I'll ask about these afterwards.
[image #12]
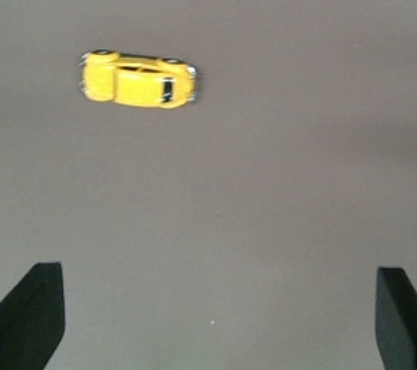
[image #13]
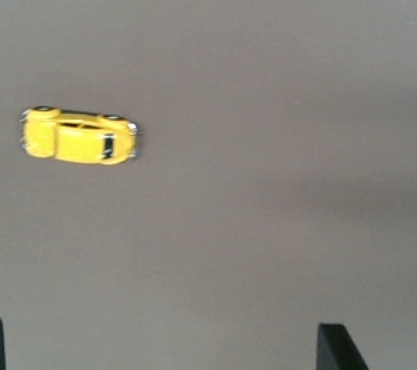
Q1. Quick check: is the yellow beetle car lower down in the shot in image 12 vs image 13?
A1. No

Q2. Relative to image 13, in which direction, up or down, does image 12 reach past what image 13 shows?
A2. Down

